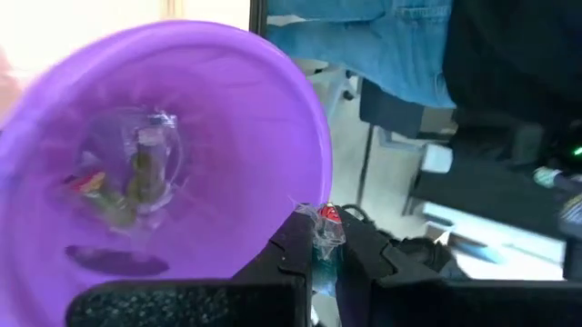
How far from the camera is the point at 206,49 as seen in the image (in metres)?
0.124

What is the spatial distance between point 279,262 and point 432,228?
369.5 cm

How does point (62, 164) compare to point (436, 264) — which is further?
point (436, 264)

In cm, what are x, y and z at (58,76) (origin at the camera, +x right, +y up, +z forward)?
(-6.8, 2.6, 8.4)

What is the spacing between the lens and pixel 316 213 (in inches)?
3.82

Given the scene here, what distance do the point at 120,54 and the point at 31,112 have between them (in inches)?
1.20

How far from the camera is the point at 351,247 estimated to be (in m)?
0.072

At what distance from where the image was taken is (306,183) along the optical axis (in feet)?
0.643

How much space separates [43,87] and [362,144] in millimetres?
2076

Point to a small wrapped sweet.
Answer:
(325,238)

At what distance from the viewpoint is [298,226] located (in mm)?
84

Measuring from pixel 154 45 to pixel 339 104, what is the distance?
1739 millimetres

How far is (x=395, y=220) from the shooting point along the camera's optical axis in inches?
113.38

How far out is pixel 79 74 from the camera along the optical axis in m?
0.087

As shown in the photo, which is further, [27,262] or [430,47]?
[430,47]

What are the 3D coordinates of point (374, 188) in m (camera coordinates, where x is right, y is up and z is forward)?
(0.655, -0.181, 2.395)

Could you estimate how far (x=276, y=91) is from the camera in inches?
6.44

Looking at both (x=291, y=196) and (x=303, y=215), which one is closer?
(x=303, y=215)
